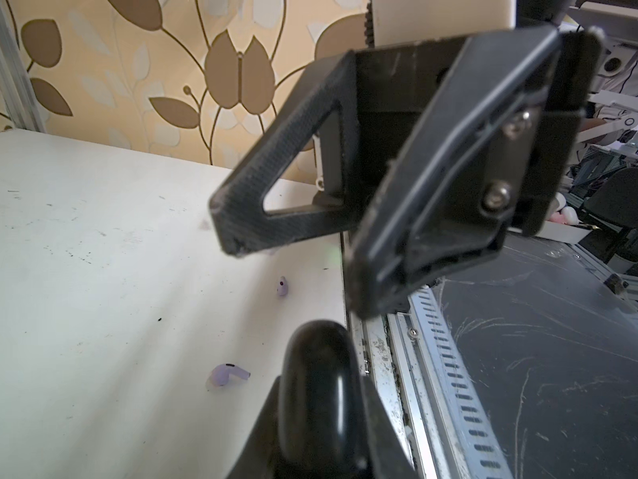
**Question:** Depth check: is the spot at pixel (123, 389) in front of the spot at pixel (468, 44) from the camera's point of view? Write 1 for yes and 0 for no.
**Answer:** 0

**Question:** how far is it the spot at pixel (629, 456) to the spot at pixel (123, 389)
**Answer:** Around 0.466 m.

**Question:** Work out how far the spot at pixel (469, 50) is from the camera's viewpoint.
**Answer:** 0.070 m from the camera.

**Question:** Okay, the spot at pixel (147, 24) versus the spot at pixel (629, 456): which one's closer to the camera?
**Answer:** The spot at pixel (629, 456) is closest.

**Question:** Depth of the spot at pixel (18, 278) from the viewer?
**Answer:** Estimated at 0.293 m.

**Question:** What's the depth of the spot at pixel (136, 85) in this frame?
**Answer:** Approximately 0.600 m.

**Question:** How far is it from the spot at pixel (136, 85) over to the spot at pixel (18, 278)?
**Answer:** About 0.478 m.

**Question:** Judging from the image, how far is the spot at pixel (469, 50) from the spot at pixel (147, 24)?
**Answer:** It comes to 0.706 m.

